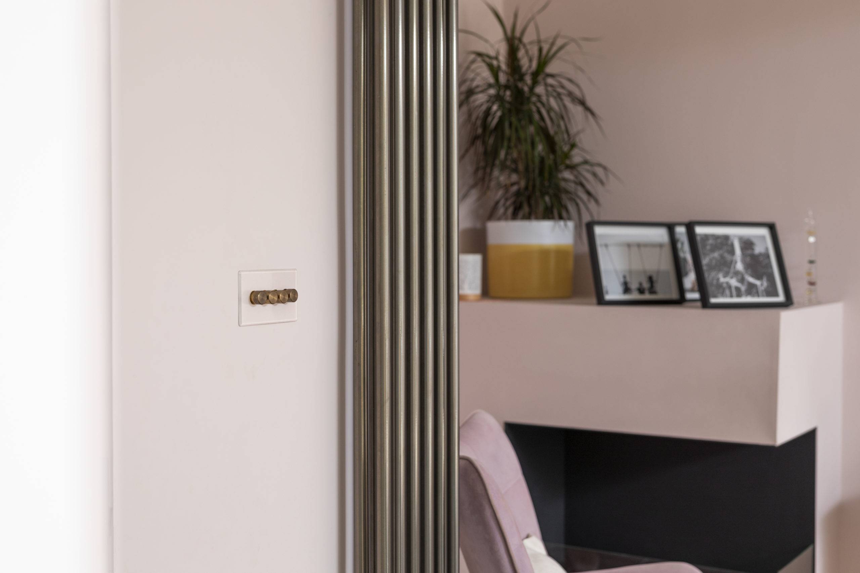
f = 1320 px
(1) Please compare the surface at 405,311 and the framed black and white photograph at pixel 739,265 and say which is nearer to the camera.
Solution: the surface at 405,311
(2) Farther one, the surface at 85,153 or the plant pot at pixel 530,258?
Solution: the plant pot at pixel 530,258
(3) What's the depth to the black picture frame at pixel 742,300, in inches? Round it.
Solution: roughly 130 inches
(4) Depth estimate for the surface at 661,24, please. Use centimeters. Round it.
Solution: roughly 373 centimeters
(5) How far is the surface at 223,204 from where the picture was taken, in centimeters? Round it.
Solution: roughly 209 centimeters
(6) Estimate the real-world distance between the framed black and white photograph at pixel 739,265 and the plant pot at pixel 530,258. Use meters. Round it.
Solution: roughly 0.56 meters
